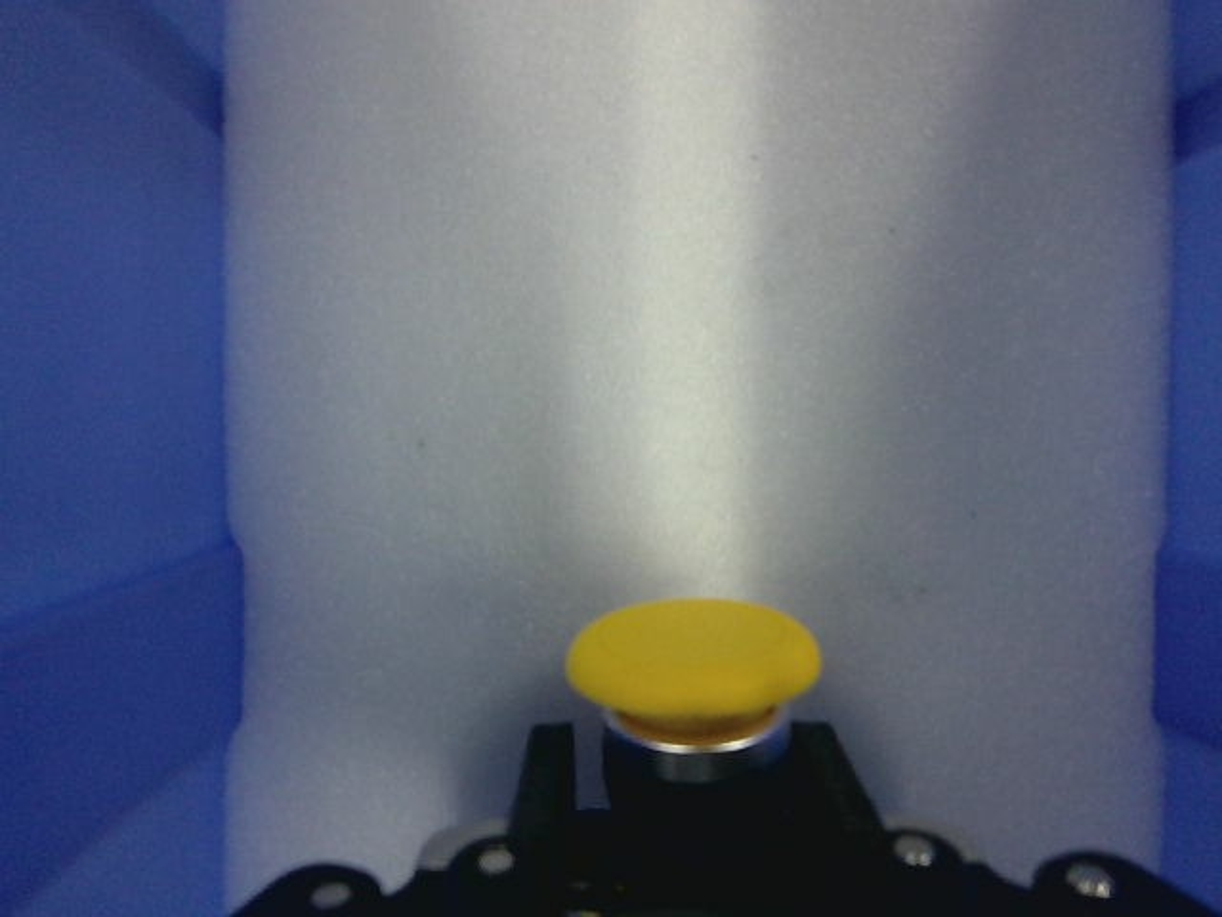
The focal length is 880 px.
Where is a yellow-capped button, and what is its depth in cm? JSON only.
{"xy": [694, 669], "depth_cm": 14.5}
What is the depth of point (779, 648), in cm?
15.5
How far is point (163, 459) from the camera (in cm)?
13.8
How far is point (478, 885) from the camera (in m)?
0.11
